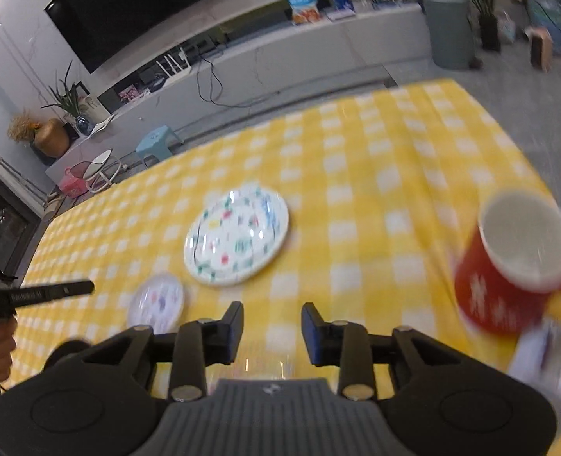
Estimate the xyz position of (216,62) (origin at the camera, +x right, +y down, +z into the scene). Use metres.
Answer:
(-0.353, -0.930, 1.427)

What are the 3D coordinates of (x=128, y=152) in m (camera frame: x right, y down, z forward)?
(-1.095, -0.552, 1.871)

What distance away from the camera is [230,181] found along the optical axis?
1.454 ft

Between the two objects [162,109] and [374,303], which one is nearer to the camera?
[374,303]

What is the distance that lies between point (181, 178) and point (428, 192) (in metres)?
0.412

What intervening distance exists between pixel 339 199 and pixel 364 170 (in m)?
0.052

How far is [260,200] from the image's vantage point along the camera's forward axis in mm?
376

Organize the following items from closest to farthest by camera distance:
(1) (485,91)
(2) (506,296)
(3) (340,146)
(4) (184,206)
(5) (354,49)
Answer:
1. (2) (506,296)
2. (3) (340,146)
3. (4) (184,206)
4. (1) (485,91)
5. (5) (354,49)

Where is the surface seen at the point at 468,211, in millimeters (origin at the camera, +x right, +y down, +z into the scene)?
(197, -18, 261)

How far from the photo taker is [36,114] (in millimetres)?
1748

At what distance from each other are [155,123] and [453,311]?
75.92 inches

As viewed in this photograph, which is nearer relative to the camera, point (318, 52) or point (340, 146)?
point (340, 146)

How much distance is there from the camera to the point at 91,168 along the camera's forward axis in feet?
4.992

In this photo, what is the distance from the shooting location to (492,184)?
0.876 feet

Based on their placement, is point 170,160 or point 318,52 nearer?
point 170,160

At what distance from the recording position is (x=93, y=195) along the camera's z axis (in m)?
1.751

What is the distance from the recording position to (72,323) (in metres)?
0.393

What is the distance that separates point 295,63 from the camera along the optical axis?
55.51 inches

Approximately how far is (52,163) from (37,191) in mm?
306

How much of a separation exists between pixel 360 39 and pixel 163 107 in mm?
1221

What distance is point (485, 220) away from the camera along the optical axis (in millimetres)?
162

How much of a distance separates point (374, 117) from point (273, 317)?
0.324m

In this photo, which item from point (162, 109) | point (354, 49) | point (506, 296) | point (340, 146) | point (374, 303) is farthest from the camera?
point (162, 109)
